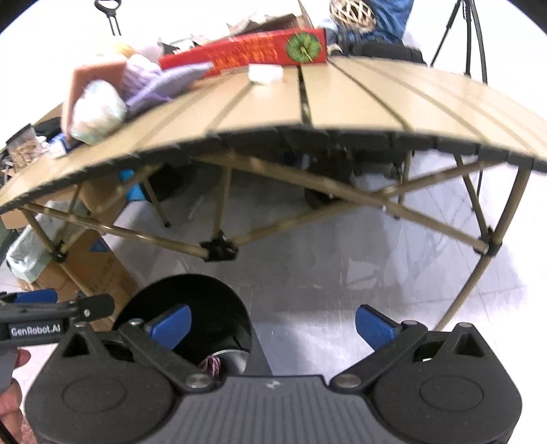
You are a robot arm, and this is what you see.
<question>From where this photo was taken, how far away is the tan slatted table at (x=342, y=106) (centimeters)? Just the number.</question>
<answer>15.6</answer>
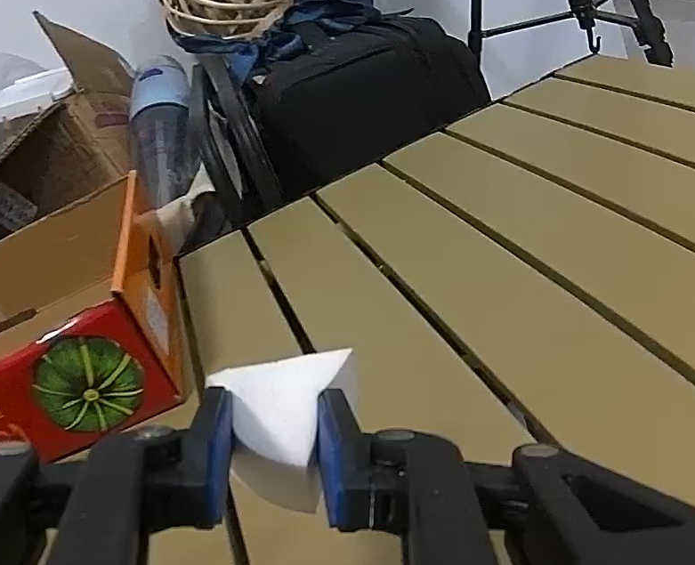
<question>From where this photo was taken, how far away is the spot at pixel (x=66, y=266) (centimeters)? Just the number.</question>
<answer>51.9</answer>
